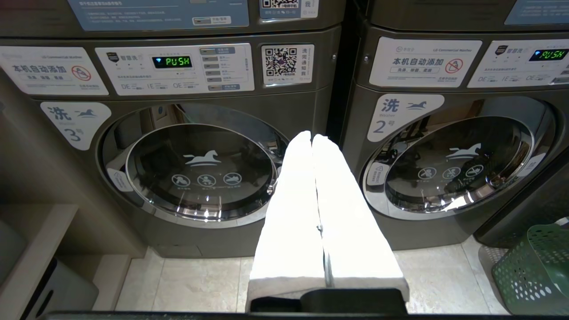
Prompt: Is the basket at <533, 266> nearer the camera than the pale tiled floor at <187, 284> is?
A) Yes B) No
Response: A) Yes

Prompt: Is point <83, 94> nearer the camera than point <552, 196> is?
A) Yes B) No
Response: A) Yes

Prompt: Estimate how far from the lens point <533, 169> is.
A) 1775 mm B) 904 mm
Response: B) 904 mm

